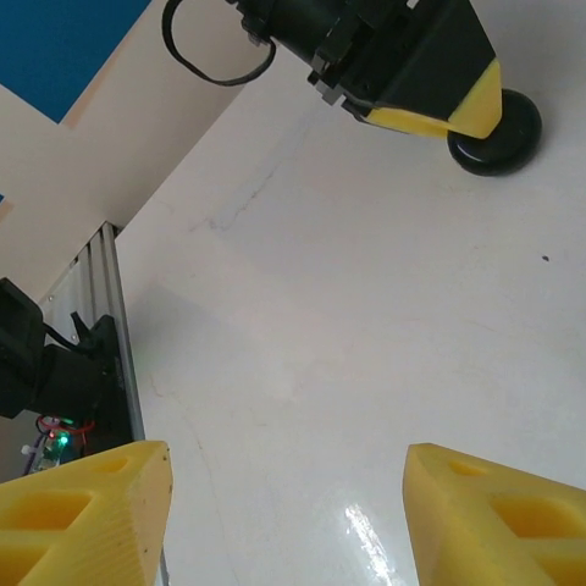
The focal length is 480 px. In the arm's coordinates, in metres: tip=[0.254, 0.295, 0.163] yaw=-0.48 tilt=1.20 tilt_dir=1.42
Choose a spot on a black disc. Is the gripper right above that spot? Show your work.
Black disc: pixel (501, 153)
Where the gripper would land: (525, 550)
Offset right in the image: about 0.044 m (measured in the arm's xy plane; from this camera angle, the point appears left of the landing spot)
Offset up in the image: about 0.190 m
Image right, in the arm's axes = (cos(yaw), sin(yaw)) = (cos(-0.48), sin(-0.48)) = (0.887, -0.462)
Image up, in the arm's axes = (-sin(yaw), cos(yaw)) = (0.462, 0.887)
Move = offset right * image right + offset up * image up = 0.044 * (0.887, -0.462) + 0.190 * (0.462, 0.887) = (0.127, 0.148) m
New position = tip + move = (0.254, 0.295) + (0.127, 0.148) = (0.381, 0.443) m
Distance to move = sqrt(0.127^2 + 0.148^2) = 0.195 m
Lined up (within 0.02 m)? 0.195 >= 0.02, so no
